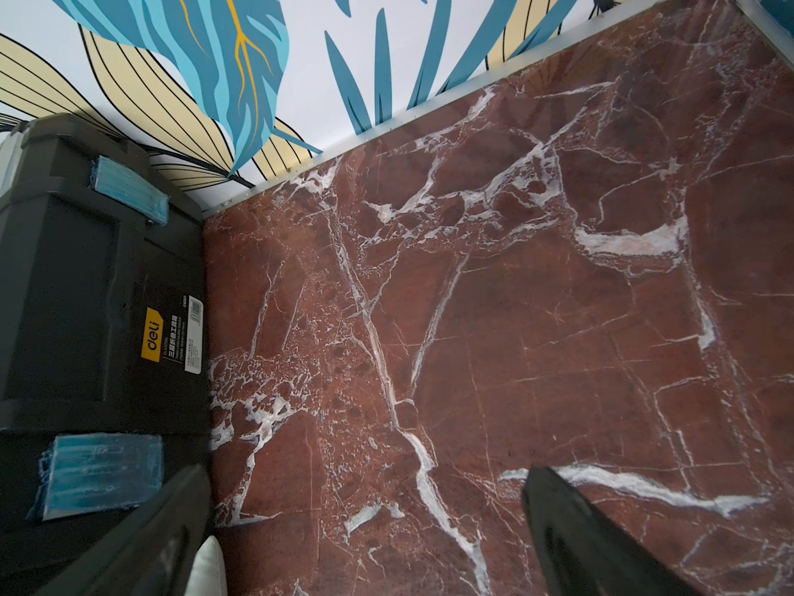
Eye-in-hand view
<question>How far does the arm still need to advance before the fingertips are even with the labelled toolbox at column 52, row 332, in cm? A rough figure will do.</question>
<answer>Roughly 14 centimeters.</answer>
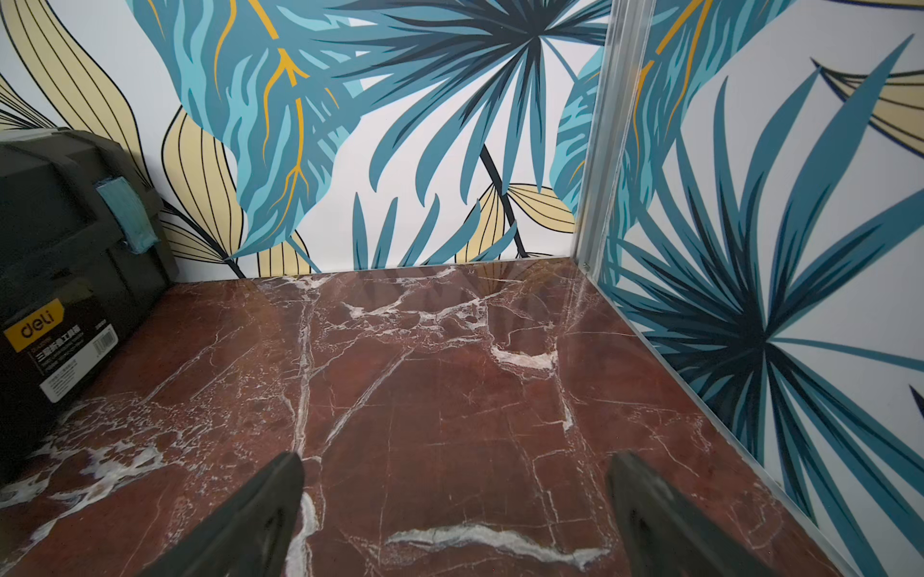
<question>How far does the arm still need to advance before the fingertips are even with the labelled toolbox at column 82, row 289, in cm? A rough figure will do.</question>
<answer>Roughly 20 centimeters.</answer>
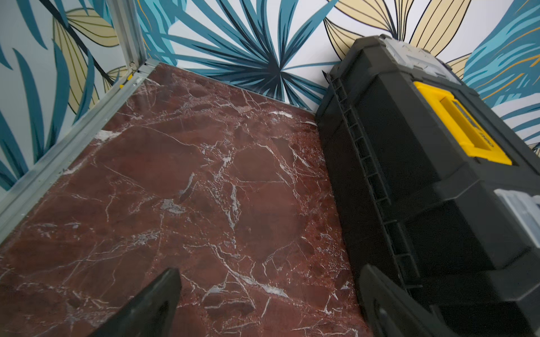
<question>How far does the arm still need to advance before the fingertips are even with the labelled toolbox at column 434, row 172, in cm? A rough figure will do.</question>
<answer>Roughly 10 centimeters.</answer>
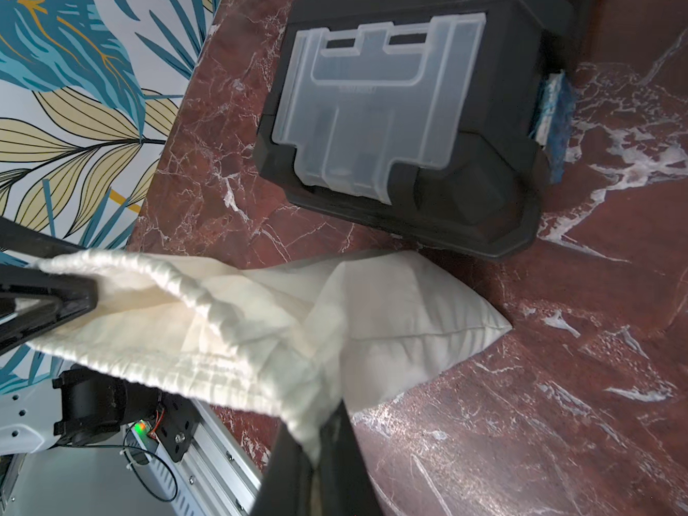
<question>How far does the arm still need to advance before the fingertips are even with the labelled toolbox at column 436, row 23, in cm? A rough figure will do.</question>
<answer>Roughly 16 centimeters.</answer>
